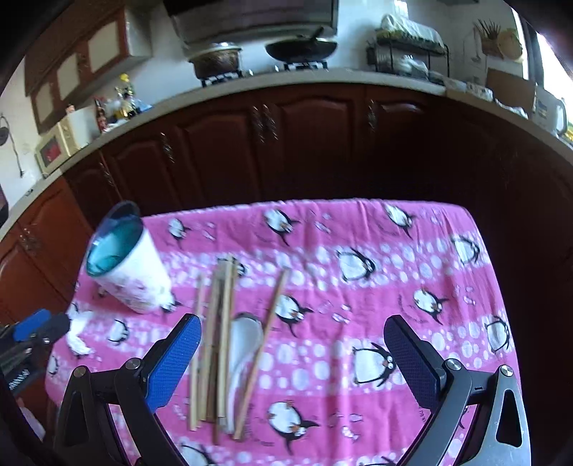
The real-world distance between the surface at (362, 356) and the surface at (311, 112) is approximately 0.815 meters.
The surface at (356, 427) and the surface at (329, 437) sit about 0.030 meters from each other.
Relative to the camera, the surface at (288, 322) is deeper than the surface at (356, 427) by 0.103 meters.
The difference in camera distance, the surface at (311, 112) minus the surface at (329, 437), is 0.550 meters.
